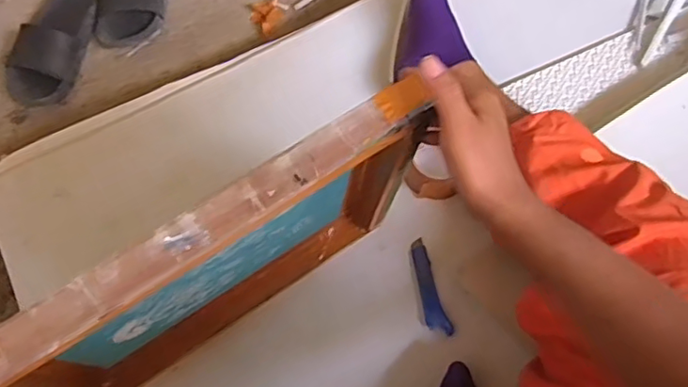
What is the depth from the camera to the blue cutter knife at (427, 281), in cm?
78.7
